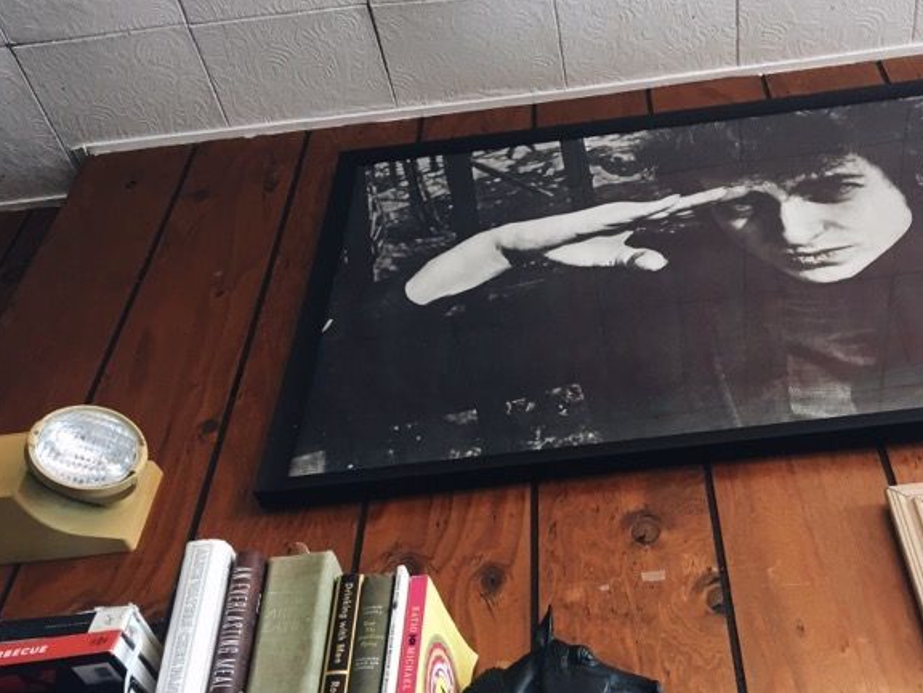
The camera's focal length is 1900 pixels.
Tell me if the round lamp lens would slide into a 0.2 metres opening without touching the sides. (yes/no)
yes
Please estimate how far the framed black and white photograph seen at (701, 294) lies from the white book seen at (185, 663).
About 0.77 metres apart.
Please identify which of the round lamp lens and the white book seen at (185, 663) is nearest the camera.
The closer one is the white book.
